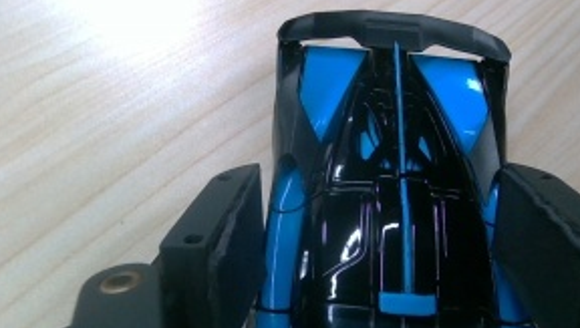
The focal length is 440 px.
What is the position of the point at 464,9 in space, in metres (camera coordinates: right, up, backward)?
(0.076, 0.067, -0.182)

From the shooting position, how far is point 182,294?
2.73 inches

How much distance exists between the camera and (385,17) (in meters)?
0.114

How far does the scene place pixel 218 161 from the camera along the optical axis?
0.144 meters

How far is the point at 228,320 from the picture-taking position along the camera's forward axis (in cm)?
7.3

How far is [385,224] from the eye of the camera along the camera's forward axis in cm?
8.2

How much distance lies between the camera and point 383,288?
0.077 meters

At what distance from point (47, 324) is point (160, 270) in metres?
0.069

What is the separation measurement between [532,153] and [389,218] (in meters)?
0.089

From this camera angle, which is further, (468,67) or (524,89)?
(524,89)

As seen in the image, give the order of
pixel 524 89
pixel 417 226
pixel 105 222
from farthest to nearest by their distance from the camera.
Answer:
1. pixel 524 89
2. pixel 105 222
3. pixel 417 226

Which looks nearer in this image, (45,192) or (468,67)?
(468,67)

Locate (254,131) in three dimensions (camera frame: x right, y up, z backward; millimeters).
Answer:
(-11, 11, -150)

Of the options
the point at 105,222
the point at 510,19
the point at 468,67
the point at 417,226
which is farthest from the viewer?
the point at 510,19

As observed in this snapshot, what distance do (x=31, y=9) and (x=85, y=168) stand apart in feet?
0.273

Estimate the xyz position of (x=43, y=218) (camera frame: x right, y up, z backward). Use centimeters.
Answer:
(-7.1, -1.6, -13.5)

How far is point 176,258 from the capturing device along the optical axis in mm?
69

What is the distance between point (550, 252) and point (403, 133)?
37 mm

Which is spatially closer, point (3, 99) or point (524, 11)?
point (3, 99)

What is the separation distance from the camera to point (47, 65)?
0.549 ft

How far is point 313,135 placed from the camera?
9.9 centimetres

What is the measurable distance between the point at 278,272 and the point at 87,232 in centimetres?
7.2

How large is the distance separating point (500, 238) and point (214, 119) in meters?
0.101
